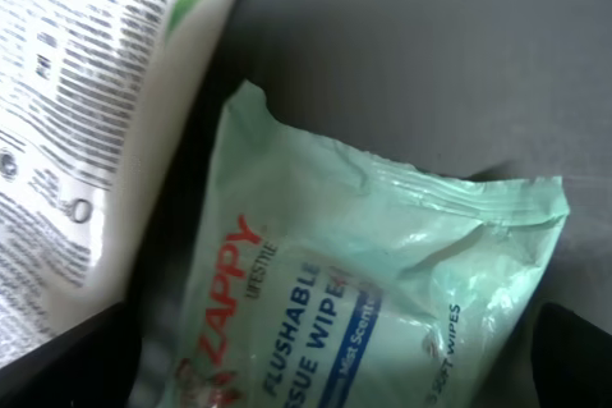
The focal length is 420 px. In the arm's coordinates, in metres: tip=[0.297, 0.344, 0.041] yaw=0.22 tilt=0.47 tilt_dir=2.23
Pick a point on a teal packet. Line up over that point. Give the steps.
Teal packet: at (369, 264)
Where the gripper would land: (325, 327)
Gap right in the picture ~ 0.011 m
Gap up in the picture ~ 0.016 m
Picture right, in the arm's axes = (cos(yaw), sin(yaw)) = (cos(0.22), sin(0.22)) = (0.976, 0.218)
Picture up, in the arm's axes = (-sin(yaw), cos(yaw)) = (-0.218, 0.976)
Move = gap right * picture right + gap up * picture up = 0.011 * (0.976, 0.218) + 0.016 * (-0.218, 0.976) = (0.007, 0.018) m
Goal = tip + move = (0.297, 0.344) + (0.007, 0.018) = (0.304, 0.362) m
Length of the move = sqrt(0.007**2 + 0.018**2) = 0.019 m
Lined up already (within 0.02 m)? 0.019 < 0.02, so yes
